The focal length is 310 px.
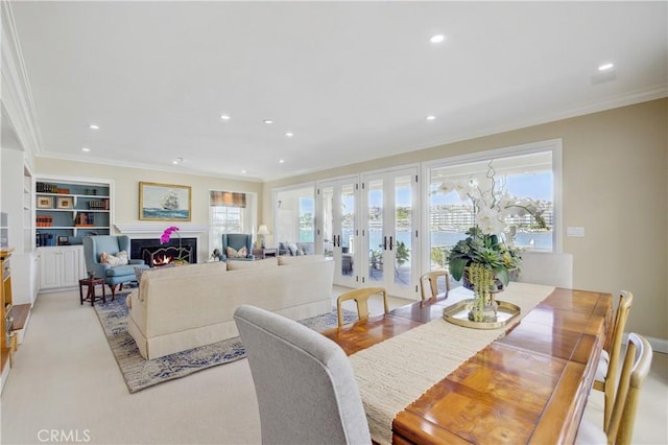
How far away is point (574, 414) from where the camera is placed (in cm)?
86

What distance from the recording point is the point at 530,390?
0.94 metres

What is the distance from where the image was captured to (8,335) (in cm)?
271

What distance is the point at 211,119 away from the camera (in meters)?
3.88

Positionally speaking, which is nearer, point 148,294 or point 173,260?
point 148,294

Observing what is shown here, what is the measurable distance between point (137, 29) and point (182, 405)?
257 centimetres

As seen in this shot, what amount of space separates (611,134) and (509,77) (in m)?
1.51

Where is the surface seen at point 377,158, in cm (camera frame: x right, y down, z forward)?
(79, -117, 570)

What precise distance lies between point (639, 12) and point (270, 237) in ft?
24.2

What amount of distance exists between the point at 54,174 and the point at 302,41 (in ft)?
19.3

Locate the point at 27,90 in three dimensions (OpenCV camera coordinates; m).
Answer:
(-2.92, -1.26, 2.99)

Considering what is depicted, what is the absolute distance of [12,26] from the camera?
2.06 m

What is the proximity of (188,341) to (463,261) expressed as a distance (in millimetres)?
2654

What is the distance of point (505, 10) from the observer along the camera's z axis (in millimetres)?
1919

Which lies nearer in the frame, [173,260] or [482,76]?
[482,76]

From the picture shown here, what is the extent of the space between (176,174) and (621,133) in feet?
24.8

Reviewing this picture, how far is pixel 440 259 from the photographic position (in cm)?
490

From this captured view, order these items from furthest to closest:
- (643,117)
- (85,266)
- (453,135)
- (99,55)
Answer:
(85,266), (453,135), (643,117), (99,55)

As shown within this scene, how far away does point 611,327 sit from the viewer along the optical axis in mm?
1917

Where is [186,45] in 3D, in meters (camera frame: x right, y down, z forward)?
(-1.08, -1.29, 2.30)

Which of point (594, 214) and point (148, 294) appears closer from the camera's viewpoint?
point (148, 294)

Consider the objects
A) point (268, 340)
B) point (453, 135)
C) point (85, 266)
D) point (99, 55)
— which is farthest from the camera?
point (85, 266)

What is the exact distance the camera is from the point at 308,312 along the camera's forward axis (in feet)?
13.1
